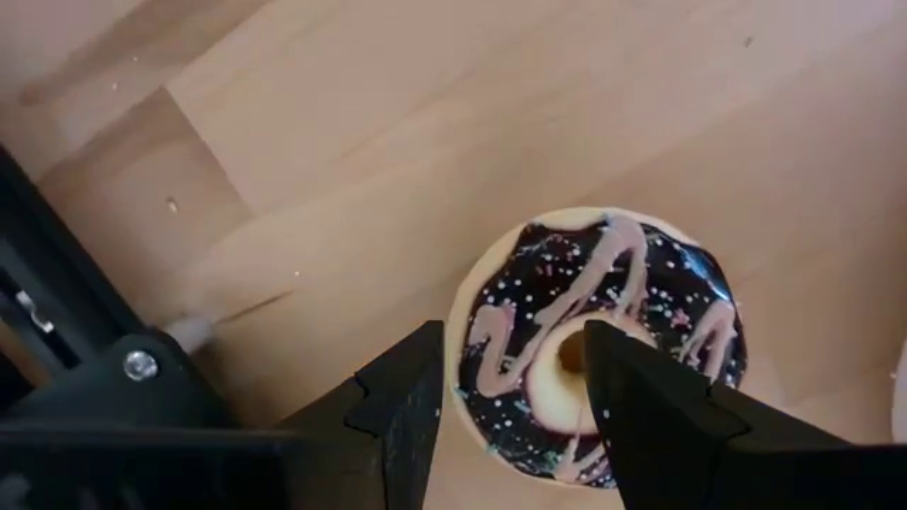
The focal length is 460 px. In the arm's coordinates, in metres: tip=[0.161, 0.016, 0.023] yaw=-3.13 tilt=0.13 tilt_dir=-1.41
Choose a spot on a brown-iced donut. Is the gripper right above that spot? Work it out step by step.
Brown-iced donut: pixel (532, 305)
Where the gripper would land: (500, 341)
Offset right in the image ≈ 0.007 m
Offset up in the image ≈ 0.010 m
Image right, in the arm's axes = (cos(yaw), sin(yaw)) = (cos(-3.13), sin(-3.13)) = (-1.000, -0.012)
Image up, in the arm's axes = (-sin(yaw), cos(yaw)) = (0.012, -1.000)
Move = offset right × image right + offset up × image up = 0.007 × (-1.000, -0.012) + 0.010 × (0.012, -1.000) = (-0.007, -0.010) m
Target = tip + move = (0.161, 0.016) + (-0.007, -0.010) = (0.154, 0.006) m
Distance to move = √((-0.007)² + (-0.010)²) = 0.012 m
Lined up (within 0.02 m)? 0.012 < 0.02, so yes
